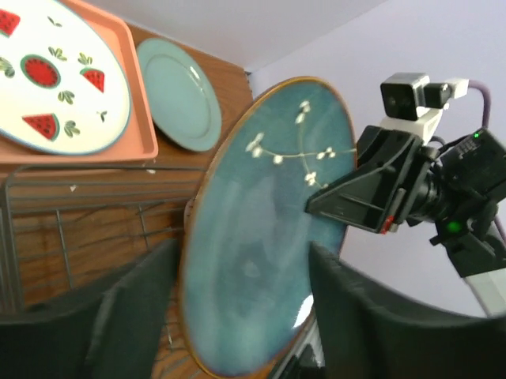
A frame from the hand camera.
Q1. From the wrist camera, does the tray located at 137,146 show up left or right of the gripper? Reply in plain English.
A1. Aligning the TCP with the tray located at 137,146 requires a shift to the left.

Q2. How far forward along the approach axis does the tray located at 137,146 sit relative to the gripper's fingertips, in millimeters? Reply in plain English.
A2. Measured along the approach axis, the fingertips are short of the tray located at 137,146 by 271mm.

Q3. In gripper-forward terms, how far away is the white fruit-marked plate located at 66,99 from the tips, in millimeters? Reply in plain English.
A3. The approach depth from the fingertips to the white fruit-marked plate located at 66,99 is about 247mm.

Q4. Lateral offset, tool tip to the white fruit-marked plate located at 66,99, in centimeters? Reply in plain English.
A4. The TCP must translate sideways to align with the white fruit-marked plate located at 66,99, by 22cm left.

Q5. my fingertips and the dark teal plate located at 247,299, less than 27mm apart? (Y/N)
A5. N.

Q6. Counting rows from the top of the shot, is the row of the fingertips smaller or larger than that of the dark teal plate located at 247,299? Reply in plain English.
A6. The row number is smaller for the fingertips.

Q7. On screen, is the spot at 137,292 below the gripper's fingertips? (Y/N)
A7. Y.

